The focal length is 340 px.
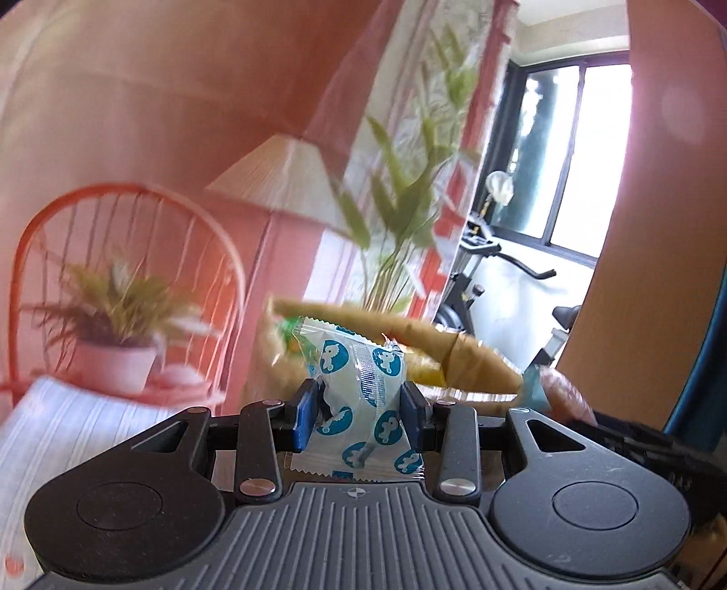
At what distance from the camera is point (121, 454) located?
60mm

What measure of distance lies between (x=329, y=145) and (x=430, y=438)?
0.527 m

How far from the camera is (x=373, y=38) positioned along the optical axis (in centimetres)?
47.4

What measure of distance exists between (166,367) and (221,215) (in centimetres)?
26.5

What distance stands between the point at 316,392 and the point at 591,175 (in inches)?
71.10

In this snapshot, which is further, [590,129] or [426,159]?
[590,129]

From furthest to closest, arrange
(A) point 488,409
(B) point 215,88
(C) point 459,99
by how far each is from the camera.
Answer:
(C) point 459,99
(B) point 215,88
(A) point 488,409

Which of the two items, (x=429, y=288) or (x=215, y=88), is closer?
(x=215, y=88)

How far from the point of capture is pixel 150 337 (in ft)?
1.511

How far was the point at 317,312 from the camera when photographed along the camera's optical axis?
41.9 cm

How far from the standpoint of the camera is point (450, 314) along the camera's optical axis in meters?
1.504

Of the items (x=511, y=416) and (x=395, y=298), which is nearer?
(x=511, y=416)

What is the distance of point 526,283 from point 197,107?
1492 mm

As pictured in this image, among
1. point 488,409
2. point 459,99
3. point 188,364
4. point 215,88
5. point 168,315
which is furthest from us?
point 459,99

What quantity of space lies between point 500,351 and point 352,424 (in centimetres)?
157.5

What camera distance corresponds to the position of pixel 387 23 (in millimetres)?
472

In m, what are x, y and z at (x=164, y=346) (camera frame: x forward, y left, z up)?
(0.482, 0.311, -0.065)

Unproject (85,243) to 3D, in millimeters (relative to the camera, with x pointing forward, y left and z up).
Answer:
(351, 375, 88)

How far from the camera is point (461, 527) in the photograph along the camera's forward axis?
0.048 meters

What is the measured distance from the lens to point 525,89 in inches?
68.06

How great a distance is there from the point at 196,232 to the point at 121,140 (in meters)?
0.184

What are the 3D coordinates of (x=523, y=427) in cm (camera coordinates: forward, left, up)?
(8.0, -4.5, -3.3)

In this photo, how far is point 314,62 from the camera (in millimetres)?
439
